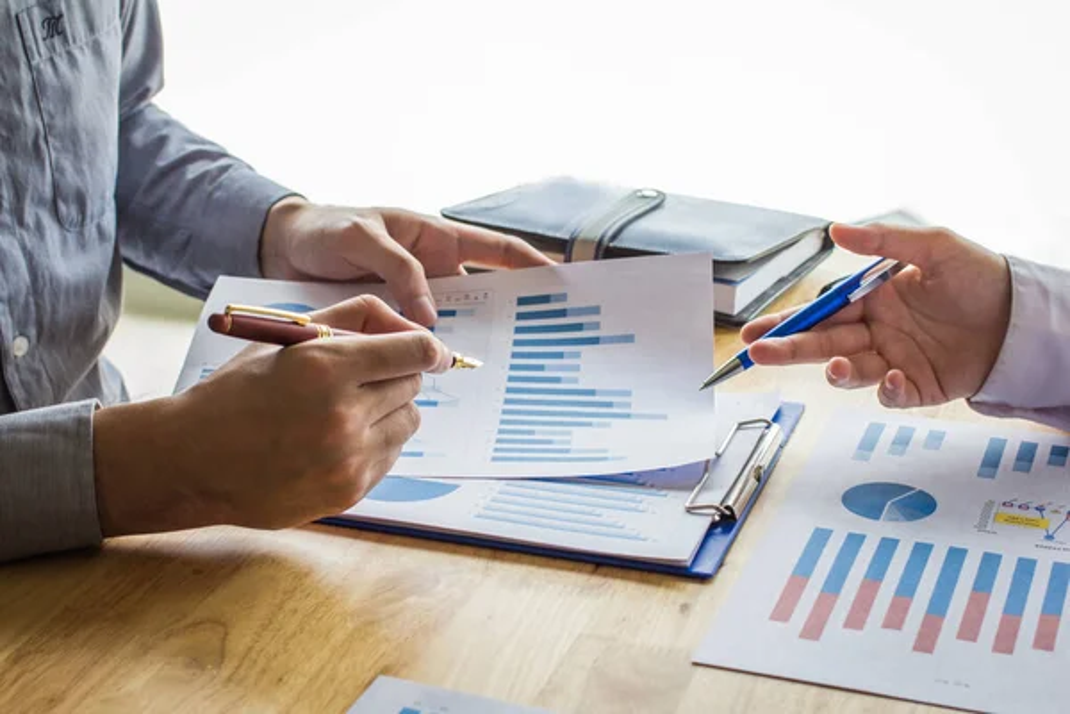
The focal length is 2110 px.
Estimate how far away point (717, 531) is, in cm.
101.0
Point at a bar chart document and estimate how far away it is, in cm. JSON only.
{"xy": [543, 368], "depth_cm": 112.9}
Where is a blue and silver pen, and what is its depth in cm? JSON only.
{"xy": [815, 313], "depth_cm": 112.6}
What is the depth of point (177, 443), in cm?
100.1
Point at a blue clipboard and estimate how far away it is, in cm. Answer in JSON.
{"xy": [691, 570], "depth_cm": 97.7}
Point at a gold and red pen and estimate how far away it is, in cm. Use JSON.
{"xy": [288, 327], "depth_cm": 99.3}
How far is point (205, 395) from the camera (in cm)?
100.2
